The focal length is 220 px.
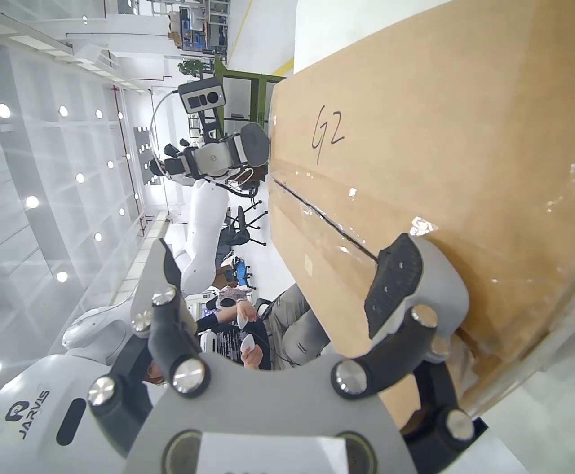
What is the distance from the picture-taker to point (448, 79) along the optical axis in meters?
0.074

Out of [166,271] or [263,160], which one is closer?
[166,271]

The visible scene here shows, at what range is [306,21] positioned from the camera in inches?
18.76

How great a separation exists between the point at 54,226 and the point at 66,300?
1.417m

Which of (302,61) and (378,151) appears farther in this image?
(302,61)

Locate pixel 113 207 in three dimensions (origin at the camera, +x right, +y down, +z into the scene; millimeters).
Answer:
(-4237, -582, 5349)

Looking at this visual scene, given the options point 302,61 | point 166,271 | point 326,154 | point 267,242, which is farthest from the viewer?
point 267,242

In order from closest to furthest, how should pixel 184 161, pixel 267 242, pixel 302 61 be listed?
pixel 184 161 < pixel 302 61 < pixel 267 242

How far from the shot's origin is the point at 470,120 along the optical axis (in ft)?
0.227

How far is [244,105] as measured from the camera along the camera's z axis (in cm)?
166.9

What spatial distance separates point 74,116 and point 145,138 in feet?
5.403

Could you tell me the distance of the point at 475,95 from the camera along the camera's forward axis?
0.218 ft

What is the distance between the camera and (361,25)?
32.4cm

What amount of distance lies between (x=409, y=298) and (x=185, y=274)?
573mm

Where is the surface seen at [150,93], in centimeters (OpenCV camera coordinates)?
(-347.4, -369.8, 556.6)

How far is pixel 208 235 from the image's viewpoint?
54.3 centimetres

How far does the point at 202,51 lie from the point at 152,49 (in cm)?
113.4

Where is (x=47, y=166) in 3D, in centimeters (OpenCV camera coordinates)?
(-424.6, -118.2, 365.0)

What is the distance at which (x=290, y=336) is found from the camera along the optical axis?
38.87 inches

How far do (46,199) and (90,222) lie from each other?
106.8 cm

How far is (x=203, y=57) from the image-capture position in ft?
15.932

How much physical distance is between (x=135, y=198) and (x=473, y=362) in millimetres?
7347

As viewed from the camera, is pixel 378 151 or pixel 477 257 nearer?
pixel 477 257
